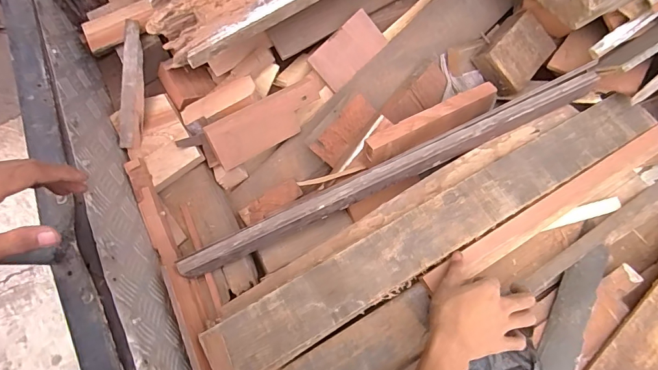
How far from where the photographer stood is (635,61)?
57.3cm

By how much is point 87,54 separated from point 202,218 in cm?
38.8

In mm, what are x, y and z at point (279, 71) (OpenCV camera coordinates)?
(-90, -207, 718)

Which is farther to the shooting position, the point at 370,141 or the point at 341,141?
the point at 341,141

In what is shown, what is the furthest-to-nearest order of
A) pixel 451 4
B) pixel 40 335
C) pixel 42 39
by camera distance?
pixel 40 335 → pixel 451 4 → pixel 42 39

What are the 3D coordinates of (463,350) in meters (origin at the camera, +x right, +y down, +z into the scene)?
(0.140, 0.172, 0.410)

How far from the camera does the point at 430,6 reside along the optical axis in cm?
71.1

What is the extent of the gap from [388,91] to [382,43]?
8.4cm

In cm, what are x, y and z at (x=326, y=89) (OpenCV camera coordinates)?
(-0.5, -17.2, 71.7)

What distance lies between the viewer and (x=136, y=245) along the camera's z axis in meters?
0.538

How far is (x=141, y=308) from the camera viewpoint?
19.10 inches

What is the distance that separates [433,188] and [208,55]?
0.383m

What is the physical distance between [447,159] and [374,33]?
10.09 inches

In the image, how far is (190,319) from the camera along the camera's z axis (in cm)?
51.6

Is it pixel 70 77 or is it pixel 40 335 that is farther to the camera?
pixel 40 335

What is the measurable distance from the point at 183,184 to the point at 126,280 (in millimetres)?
200

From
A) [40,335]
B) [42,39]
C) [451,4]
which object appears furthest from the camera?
[40,335]

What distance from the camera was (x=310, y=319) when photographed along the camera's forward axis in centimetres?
50.2

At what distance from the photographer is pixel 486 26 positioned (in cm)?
70.6

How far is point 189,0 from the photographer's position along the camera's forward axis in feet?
1.926

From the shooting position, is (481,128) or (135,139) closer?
(481,128)

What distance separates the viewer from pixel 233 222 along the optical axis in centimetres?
62.6

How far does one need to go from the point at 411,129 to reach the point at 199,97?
36.2 centimetres
